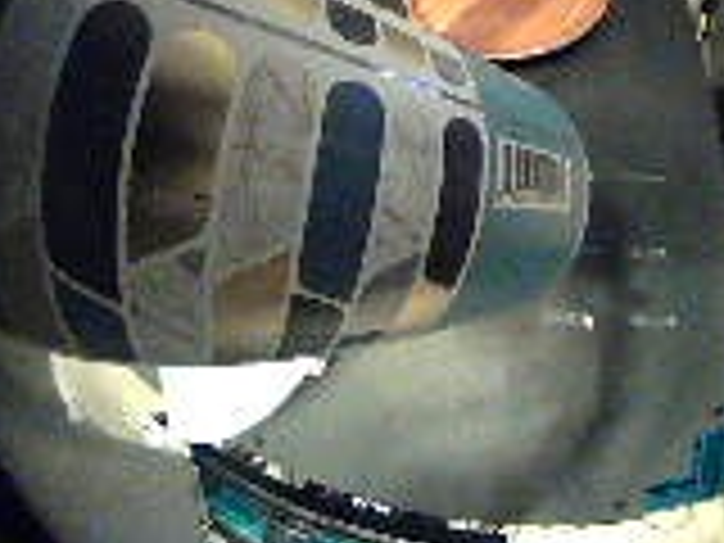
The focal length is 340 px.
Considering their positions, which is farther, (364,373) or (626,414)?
(364,373)

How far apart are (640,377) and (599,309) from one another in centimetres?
7.5

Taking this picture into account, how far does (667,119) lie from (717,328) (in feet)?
0.735

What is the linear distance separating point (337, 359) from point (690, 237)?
366 millimetres

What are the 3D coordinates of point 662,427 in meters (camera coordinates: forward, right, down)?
(0.232, 0.237, 0.171)

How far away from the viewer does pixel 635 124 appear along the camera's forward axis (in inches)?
9.37

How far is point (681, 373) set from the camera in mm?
224

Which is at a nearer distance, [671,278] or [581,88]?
[671,278]

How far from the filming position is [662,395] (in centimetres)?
23.2

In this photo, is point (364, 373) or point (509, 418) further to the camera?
point (364, 373)

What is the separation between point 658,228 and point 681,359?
0.128 metres

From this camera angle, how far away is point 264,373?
38.0 cm

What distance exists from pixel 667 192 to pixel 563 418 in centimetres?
23.8

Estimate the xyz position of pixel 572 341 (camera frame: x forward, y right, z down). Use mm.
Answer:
(271, 173, 74)

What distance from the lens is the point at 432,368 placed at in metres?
0.328

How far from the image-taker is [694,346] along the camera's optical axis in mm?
218

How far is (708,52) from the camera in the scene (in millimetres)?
466

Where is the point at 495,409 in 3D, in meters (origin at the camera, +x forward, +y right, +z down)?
(0.301, 0.106, 0.130)

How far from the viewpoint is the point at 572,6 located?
0.238m

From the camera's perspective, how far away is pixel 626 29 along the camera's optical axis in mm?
236

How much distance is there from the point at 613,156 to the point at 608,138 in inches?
0.83
